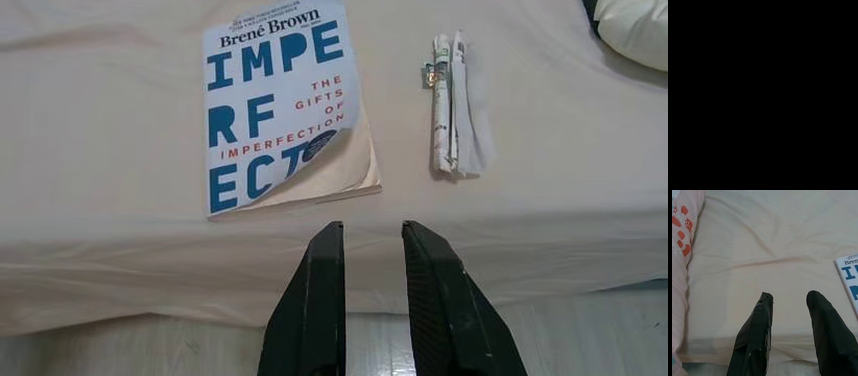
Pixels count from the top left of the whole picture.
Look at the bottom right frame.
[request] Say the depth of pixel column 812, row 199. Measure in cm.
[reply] Roughly 40.3 cm from the viewpoint.
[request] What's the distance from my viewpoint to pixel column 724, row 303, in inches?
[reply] 10.8 in or so.
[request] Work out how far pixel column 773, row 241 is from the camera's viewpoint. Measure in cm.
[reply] 33.4 cm or so.
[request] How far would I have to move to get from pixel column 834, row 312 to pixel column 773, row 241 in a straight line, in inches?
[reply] Roughly 11.0 in.
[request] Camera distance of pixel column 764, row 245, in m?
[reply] Pixel column 764, row 245 sits about 0.331 m away.
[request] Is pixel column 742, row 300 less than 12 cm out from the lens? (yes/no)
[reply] No
